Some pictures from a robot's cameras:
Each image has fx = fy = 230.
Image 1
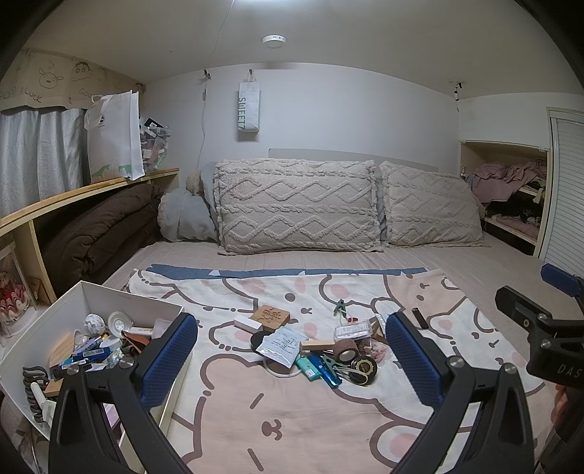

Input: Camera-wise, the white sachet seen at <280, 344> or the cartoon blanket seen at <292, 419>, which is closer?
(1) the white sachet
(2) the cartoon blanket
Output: (2) the cartoon blanket
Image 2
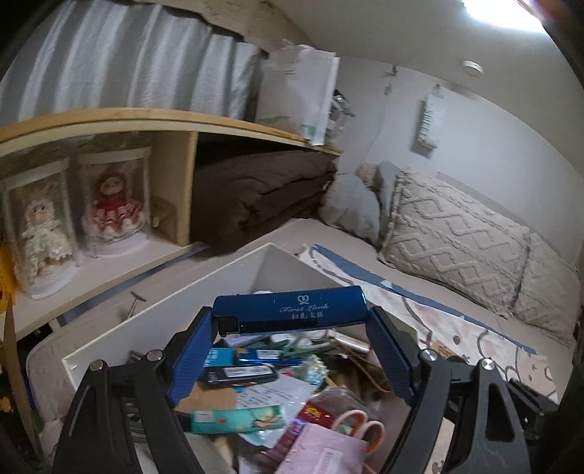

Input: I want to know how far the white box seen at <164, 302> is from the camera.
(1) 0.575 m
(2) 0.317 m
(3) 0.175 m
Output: (3) 0.175 m
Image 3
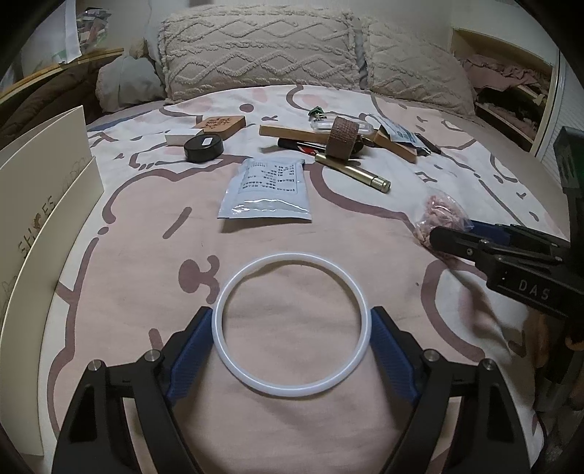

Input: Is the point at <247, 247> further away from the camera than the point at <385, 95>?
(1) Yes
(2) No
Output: (2) No
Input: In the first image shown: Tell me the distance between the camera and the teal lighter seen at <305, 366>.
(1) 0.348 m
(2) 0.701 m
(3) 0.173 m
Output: (1) 0.348 m
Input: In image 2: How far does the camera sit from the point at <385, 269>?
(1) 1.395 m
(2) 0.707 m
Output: (2) 0.707 m
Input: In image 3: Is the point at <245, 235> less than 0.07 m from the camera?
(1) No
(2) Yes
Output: (1) No
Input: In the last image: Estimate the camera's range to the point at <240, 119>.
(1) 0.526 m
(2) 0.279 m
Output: (2) 0.279 m
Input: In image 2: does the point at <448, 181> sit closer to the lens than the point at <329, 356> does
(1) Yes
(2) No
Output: (2) No
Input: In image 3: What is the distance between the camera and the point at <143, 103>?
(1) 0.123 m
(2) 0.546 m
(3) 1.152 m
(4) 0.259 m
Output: (2) 0.546 m
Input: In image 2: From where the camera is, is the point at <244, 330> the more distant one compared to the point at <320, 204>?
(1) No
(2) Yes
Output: (1) No
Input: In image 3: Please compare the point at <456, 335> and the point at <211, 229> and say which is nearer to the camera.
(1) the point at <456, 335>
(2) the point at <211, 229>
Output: (1) the point at <456, 335>
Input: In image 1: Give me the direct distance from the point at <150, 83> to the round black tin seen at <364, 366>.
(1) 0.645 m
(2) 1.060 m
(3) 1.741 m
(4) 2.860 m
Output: (3) 1.741 m
